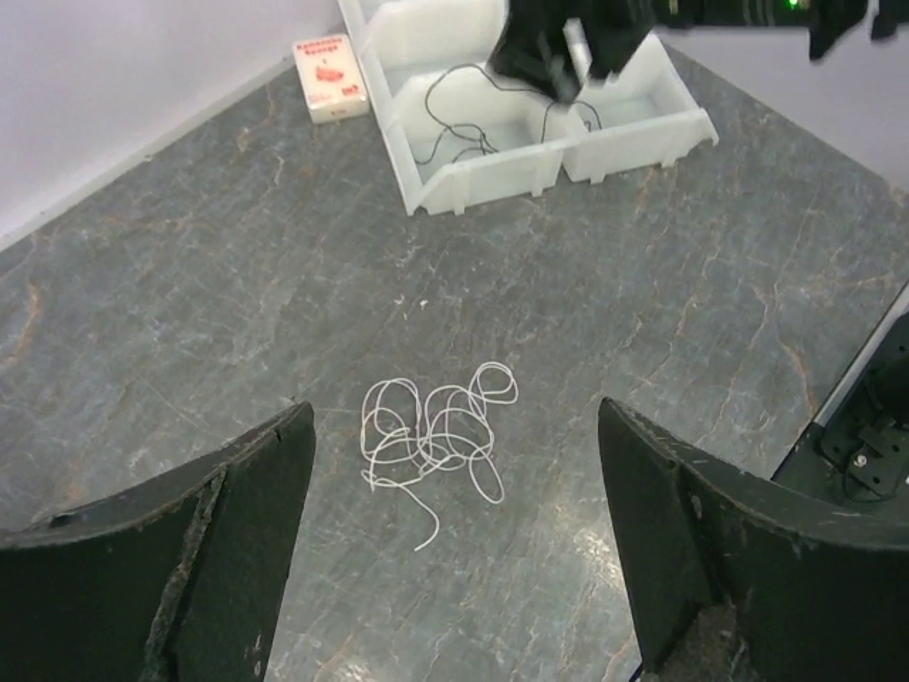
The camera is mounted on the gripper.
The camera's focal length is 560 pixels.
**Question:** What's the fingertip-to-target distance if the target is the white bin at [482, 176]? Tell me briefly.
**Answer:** 45 cm away.

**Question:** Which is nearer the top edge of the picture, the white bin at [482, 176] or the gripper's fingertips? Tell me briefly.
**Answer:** The white bin at [482, 176] is nearer the top of the picture than the gripper's fingertips.

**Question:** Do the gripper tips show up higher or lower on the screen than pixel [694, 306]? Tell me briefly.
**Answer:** In the picture, the gripper tips appear lower than pixel [694, 306].

